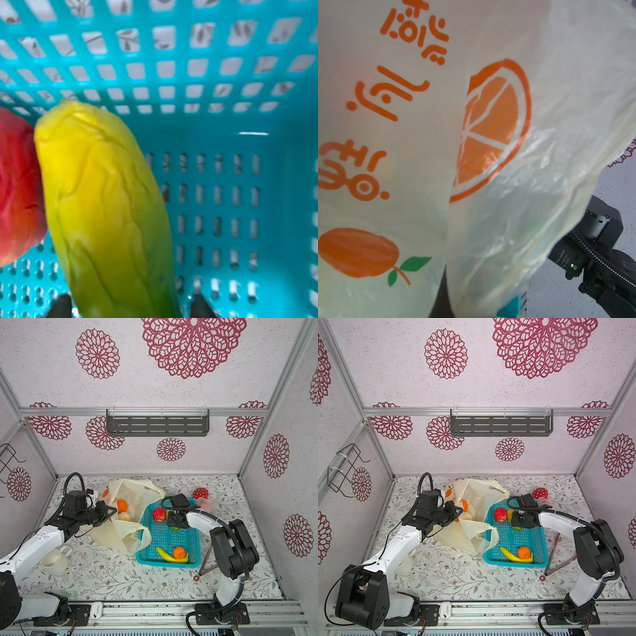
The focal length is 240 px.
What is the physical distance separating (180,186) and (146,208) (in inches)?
2.03

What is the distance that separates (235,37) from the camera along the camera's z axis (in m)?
0.074

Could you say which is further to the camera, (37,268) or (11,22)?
(37,268)

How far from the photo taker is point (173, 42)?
76 millimetres

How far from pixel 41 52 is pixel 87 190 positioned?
4.7 centimetres

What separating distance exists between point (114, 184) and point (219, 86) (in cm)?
5.4

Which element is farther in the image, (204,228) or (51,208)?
(204,228)

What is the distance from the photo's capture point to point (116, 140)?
8.1 centimetres

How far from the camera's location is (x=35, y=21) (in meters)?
0.068

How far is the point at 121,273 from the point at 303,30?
0.083 m

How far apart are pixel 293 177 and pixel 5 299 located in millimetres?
173

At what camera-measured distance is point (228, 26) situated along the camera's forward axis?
70 mm

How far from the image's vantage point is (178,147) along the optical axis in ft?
0.422

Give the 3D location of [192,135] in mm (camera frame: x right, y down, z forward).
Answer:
(17, -11, 128)

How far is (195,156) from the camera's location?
12.8cm

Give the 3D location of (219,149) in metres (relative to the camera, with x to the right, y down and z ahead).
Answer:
(0.030, -0.004, 0.127)

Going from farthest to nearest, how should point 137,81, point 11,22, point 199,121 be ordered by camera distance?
point 199,121 > point 137,81 > point 11,22

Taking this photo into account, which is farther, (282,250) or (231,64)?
(282,250)

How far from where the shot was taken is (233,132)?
127mm

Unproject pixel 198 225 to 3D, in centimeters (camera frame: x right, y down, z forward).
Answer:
(2.0, 3.3, 12.8)

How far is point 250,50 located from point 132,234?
65 millimetres

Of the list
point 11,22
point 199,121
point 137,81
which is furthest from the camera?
point 199,121

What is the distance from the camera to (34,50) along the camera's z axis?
0.079 meters
